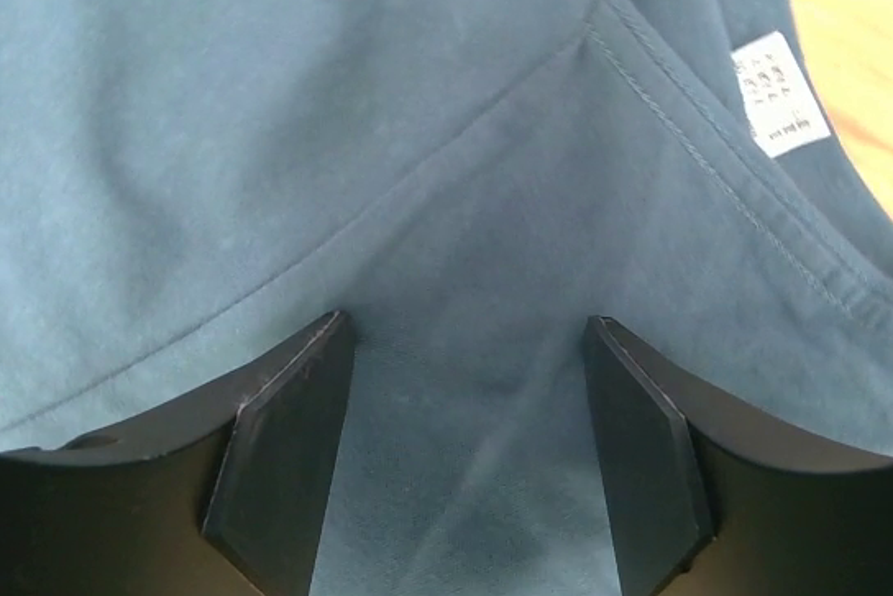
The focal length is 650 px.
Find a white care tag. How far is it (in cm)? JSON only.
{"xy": [788, 120], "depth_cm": 15.0}
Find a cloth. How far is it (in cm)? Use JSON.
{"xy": [263, 94], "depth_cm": 14.3}
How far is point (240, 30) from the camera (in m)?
0.142
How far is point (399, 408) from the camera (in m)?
0.154
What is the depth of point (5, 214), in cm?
14.3
